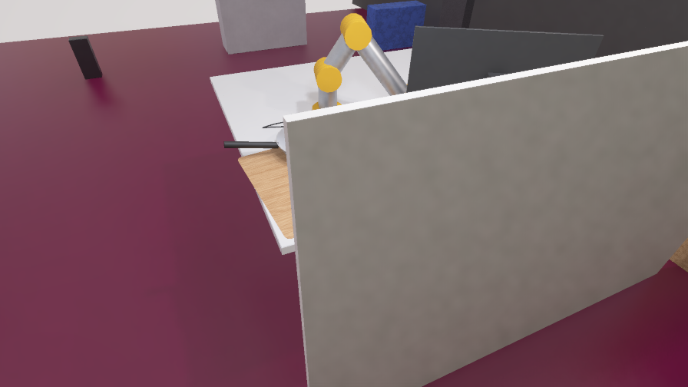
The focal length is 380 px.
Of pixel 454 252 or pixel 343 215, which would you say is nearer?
pixel 343 215

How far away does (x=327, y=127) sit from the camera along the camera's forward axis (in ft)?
1.848

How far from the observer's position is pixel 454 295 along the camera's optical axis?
108.9cm

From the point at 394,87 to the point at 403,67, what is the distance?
0.591m

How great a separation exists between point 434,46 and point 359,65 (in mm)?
839

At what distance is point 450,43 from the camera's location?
3.649 feet

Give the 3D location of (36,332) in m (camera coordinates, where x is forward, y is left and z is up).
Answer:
(1.596, 1.289, -0.584)

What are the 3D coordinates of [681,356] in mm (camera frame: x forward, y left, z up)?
(1573, -1394, -674)

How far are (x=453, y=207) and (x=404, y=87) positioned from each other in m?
0.696

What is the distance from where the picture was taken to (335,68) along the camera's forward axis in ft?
4.430

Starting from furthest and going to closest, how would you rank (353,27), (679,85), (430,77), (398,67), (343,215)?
(398,67), (353,27), (430,77), (679,85), (343,215)

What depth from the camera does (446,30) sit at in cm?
109.0

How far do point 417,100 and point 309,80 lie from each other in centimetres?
125.1

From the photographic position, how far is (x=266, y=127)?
1.418 m

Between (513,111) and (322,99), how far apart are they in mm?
847

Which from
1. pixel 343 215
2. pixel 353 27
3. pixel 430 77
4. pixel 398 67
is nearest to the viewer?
pixel 343 215

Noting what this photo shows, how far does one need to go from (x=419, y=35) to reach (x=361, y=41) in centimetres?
25.6

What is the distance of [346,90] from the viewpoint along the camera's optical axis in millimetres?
1683

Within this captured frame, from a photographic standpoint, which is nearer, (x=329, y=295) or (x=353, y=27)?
(x=329, y=295)

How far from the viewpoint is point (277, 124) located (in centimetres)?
144.5

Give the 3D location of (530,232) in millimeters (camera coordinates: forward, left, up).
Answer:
(1047, -512, -107)

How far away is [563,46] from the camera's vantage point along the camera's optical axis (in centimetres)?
108.9

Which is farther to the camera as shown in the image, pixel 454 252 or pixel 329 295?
pixel 454 252
